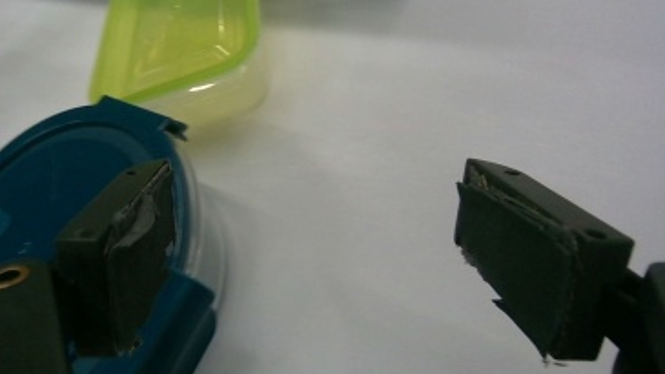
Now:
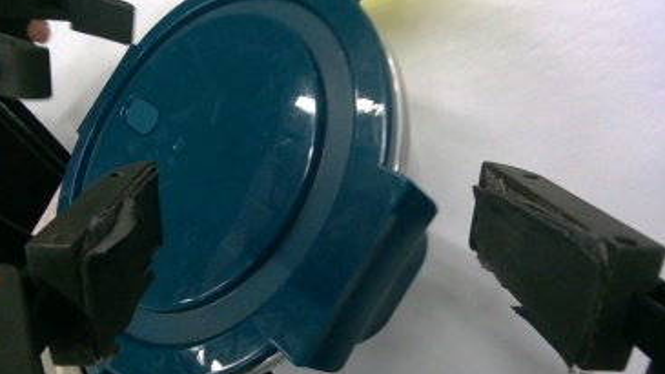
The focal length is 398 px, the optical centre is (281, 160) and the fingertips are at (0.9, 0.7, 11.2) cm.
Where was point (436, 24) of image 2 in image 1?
[254, 141]
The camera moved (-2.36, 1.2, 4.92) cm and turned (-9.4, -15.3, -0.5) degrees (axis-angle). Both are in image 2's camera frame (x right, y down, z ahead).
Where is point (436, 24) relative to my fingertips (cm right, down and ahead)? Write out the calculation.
Same point in image 1: (254, 141)
Lens distortion: small
Corrected for the turn = (254, 141) rotated by (9.4, 15.3, 0.5) degrees = (363, 73)
Disparity in x = 363 - 436 = -73 px
Pixels from centre = 363 - 281 = 82 px
Depth = (focal length * move right - pixels from centre * move ahead) / disparity = (398 * (-2.36) - 82 * 4.92) / (-73) = (-939.28 - 403.44) / (-73) = -1342.72 / (-73) = 18.4 cm
Right of the camera = (x - centre x) * depth / focal length = (436 - 281) * 18.4 / 398 = 7.2 cm
Down from the camera = (y - centre y) * depth / focal length = (24 - 160) * 18.4 / 398 = -6.3 cm
From the fingertips = (right, down, depth) - fingertips = (7.2, -6.3, 18.4) - (0.9, 0.7, 11.2) = (6.3, -7.0, 7.2) cm
Between the fingers? no
